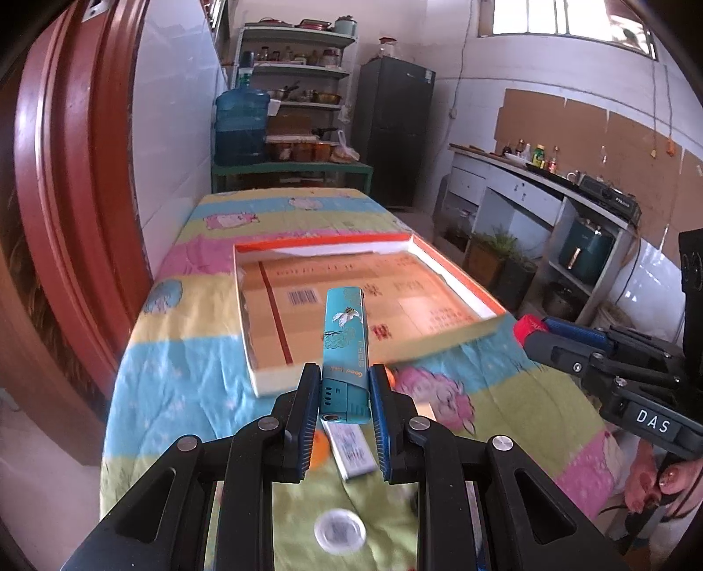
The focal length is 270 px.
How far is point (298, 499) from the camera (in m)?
0.143
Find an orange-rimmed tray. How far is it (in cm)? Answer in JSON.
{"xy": [457, 272], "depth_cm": 37.1}
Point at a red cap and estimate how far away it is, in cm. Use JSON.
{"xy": [530, 327], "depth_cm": 14.3}
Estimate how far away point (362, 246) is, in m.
0.431
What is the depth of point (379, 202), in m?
2.398
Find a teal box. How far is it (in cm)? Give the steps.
Position in the image: (345, 347)
Edges: (323, 355), (367, 355)
Span in pixels = 367 - 323 = 44 px
True span ≈ 2.1 cm
Distance from the camera = focal length * true span / span in pixels = 270 * 2.1 / 44 = 12.9 cm
